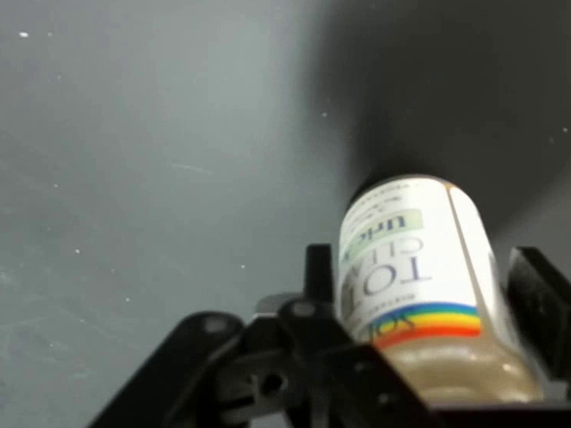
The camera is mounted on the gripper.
What's the depth of the point at (527,92) in this frame in m? Roughly is fine. Just the number.
=> 0.17
What's the depth of the small cylindrical bottle located at (420,268) in this frame in m? Roughly is fine. Just the number.
=> 0.14
What's the depth of the point at (111,212) in this frame in m? Roughly is fine. Just the number.
=> 0.22
What's the depth of the point at (472,257) in this frame in m? Roughly is fine. Just the number.
=> 0.15
What's the depth of the point at (347,177) in this frame in m? Roughly is fine. Just the number.
=> 0.20
What's the depth of the point at (357,8) in this frame in m? Roughly is fine. Just the number.
=> 0.17
